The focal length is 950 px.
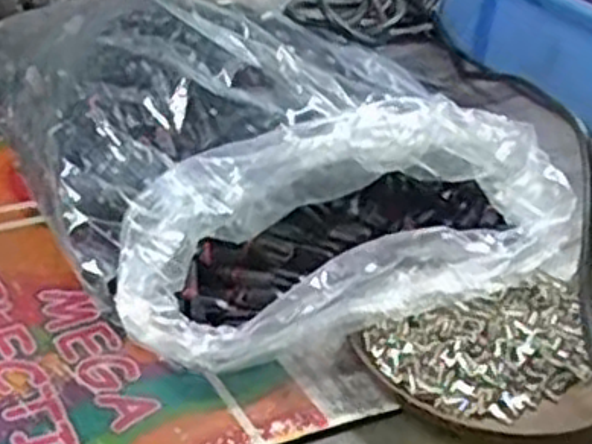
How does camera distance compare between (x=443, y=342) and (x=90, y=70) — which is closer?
(x=443, y=342)

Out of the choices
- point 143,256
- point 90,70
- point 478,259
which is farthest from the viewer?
point 90,70

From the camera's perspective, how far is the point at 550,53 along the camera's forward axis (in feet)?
1.99

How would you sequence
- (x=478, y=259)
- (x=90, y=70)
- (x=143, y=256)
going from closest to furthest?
(x=143, y=256) → (x=478, y=259) → (x=90, y=70)

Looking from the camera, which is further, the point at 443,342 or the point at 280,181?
the point at 280,181

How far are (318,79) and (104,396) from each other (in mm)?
207

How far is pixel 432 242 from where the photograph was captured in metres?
0.43

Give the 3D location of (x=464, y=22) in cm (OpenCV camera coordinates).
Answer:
(11.6, -13.9, 66.5)

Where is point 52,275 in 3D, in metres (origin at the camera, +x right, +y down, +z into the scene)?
(-0.111, 0.025, 0.431)

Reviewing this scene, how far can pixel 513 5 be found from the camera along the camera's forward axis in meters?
0.62

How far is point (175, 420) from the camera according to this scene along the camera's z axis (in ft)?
1.20

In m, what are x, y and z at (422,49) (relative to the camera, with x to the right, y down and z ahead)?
(0.092, -0.126, 0.699)

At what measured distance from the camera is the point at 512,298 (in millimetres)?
426

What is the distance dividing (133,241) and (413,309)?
12.2cm

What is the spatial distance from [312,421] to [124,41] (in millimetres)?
223

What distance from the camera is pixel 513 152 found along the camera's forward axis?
1.536 feet

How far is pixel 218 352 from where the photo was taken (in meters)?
0.38

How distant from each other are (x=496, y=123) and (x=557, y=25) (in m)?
0.15

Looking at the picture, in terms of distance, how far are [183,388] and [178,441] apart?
3.0 cm

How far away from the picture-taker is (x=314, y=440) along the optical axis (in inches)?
14.44

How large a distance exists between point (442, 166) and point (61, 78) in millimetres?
198

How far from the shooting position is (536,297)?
42.9 centimetres

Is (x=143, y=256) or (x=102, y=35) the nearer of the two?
(x=143, y=256)
